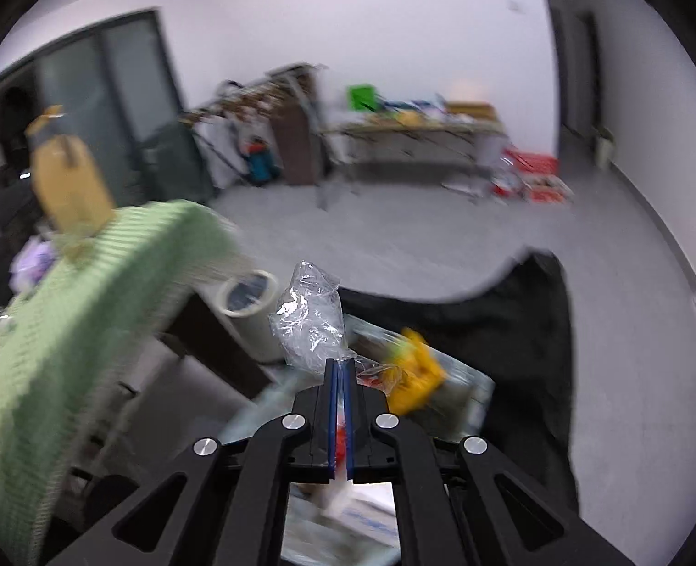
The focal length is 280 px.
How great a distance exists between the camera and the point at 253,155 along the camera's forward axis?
91.55 inches

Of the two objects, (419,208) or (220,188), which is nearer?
(419,208)

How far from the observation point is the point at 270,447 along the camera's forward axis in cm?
6.3

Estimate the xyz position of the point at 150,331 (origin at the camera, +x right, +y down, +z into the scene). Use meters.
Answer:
(-0.255, 0.061, 0.298)

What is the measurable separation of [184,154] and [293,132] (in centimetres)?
119.3

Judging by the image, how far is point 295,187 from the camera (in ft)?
7.435

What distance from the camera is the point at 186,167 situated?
2.249 meters

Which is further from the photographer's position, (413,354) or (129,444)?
(129,444)

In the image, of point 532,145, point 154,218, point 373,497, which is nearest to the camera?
point 373,497

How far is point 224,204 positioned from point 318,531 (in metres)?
2.654

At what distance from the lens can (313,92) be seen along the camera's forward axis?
177.1 cm

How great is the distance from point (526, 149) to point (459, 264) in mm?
1194

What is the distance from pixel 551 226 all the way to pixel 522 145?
69.9cm

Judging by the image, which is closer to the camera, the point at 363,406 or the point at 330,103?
the point at 363,406

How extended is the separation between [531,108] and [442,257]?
4.357 feet

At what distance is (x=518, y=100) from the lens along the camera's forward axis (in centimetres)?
134.6

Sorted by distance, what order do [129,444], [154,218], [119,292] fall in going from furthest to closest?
[129,444] > [154,218] > [119,292]

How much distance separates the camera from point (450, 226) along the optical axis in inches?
56.78

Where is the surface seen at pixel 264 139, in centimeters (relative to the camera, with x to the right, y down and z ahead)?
(-78.1, -136.5, 236.4)

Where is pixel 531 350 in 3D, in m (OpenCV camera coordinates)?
(0.219, 0.077, 0.280)

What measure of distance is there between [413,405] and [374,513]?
13.3 cm

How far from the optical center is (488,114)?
55.80 inches

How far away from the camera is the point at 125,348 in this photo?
25.5cm
